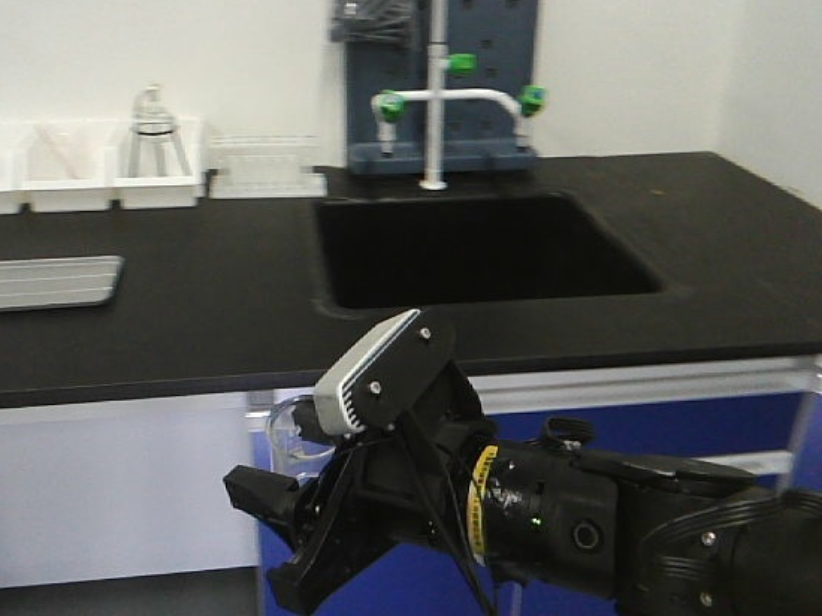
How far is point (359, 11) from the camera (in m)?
1.387
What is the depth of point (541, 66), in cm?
155.7
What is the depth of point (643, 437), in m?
1.077
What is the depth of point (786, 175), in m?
1.394
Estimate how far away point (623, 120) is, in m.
1.639
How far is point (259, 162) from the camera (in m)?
1.499
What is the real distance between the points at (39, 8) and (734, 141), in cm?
142.7
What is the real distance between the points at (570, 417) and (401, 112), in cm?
74.4
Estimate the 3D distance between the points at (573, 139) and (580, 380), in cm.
77.3
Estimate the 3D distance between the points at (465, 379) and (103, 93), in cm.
130.9
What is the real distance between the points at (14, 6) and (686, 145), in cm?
145.4
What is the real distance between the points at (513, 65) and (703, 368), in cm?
74.6
